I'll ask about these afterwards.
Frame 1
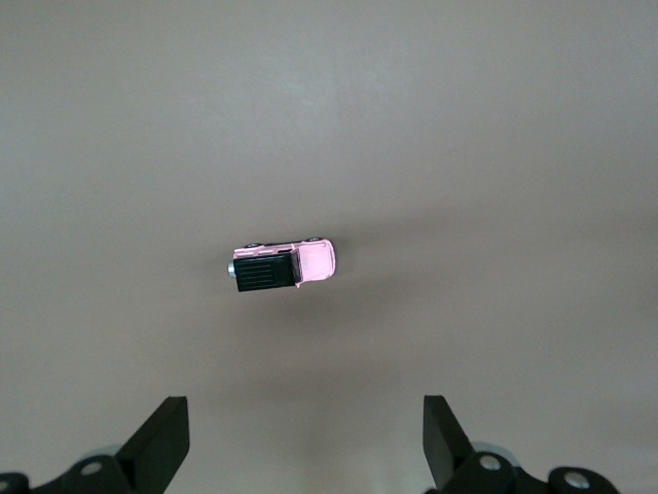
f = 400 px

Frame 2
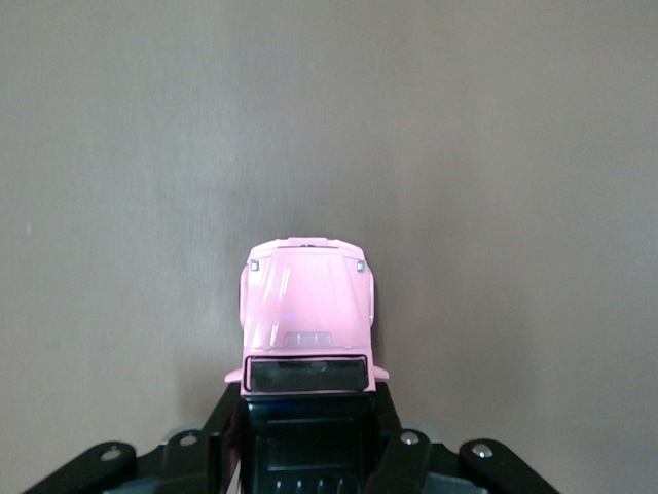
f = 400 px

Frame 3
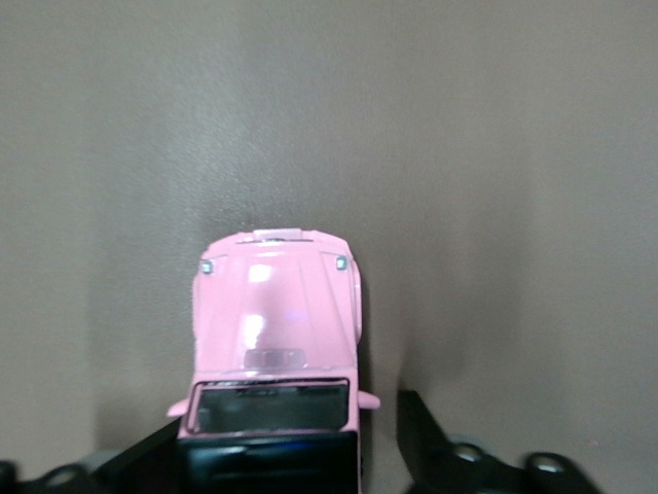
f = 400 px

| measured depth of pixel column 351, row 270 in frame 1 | 537 millimeters |
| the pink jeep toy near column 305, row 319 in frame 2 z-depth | 143 millimeters |
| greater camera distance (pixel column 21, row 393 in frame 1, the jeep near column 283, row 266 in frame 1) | pixel column 21, row 393 in frame 1 |
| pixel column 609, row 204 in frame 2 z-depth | 183 millimeters |
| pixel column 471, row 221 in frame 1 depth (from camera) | 525 millimeters |
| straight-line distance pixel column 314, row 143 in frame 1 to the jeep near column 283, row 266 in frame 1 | 156 millimeters |
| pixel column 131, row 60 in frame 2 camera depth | 172 millimeters |
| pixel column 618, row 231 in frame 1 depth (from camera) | 534 millimeters |
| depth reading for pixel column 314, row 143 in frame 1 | 495 millimeters |
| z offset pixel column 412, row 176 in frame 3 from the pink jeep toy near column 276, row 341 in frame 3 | 34 millimeters |
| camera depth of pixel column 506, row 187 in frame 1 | 515 millimeters |
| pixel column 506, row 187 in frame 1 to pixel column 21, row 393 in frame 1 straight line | 731 millimeters |
